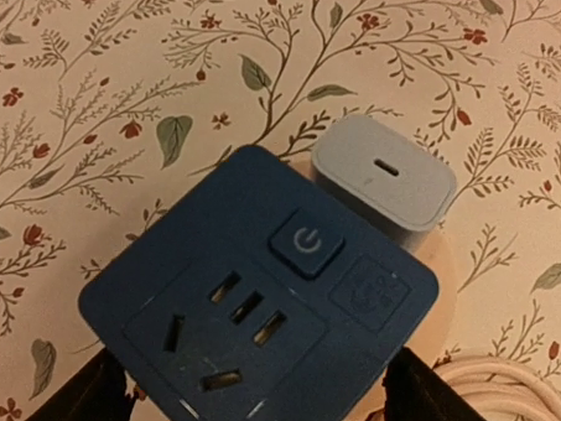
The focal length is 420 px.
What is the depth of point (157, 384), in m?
0.077
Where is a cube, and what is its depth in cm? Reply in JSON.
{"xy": [259, 311], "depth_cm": 8.4}
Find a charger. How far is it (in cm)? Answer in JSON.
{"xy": [383, 173], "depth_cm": 11.6}
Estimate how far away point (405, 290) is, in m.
0.084
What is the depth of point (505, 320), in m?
0.152
